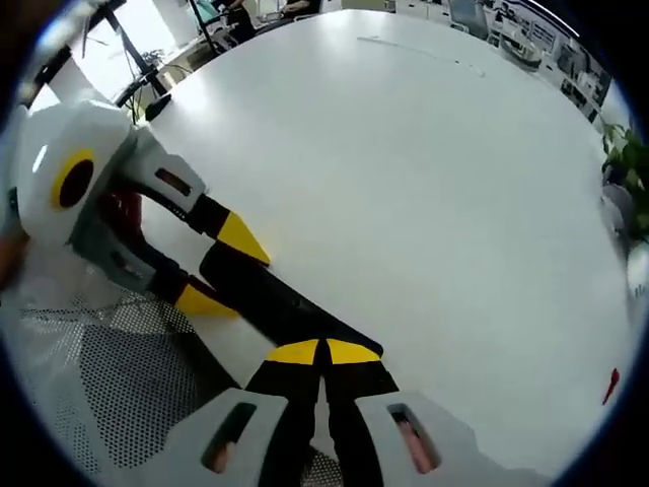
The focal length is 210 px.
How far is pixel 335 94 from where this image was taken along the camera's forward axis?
0.23 metres

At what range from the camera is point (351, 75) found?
247mm

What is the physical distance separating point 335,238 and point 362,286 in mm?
42

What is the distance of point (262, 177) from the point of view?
196 millimetres

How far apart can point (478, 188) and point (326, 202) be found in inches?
5.69

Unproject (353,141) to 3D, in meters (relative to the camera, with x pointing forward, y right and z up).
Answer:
(0.195, 0.031, 0.102)

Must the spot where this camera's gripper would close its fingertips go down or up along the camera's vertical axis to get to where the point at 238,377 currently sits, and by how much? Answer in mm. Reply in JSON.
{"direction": "down", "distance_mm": 49}

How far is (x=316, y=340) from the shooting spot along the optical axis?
0.10 m

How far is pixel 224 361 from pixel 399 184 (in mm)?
207

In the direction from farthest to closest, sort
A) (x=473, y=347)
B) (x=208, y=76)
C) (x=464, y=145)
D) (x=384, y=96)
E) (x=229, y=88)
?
(x=208, y=76) → (x=229, y=88) → (x=384, y=96) → (x=464, y=145) → (x=473, y=347)

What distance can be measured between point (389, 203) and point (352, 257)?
0.06 metres

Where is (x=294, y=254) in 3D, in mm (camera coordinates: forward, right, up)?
(163, -22, -8)

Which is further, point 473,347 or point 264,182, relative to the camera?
point 264,182

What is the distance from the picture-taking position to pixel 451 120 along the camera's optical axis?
0.19 m

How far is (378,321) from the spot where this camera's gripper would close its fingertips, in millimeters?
29

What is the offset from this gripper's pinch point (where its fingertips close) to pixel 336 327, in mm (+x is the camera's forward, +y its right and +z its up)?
(8, -2, -1)

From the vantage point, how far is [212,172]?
0.701ft

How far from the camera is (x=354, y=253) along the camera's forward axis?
0.512ft

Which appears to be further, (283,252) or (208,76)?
(208,76)

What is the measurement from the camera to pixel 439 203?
15.8 cm

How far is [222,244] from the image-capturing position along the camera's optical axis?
0.13 metres

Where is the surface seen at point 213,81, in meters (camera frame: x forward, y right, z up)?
(0.343, -0.255, 0.379)

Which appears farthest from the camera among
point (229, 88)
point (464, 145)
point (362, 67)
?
point (229, 88)

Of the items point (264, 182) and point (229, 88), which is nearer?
point (264, 182)

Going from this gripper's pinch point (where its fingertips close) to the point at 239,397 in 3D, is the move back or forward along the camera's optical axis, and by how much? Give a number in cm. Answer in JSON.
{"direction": "back", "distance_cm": 7.8}

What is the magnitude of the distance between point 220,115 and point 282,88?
0.343 feet

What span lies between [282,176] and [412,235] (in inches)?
5.00
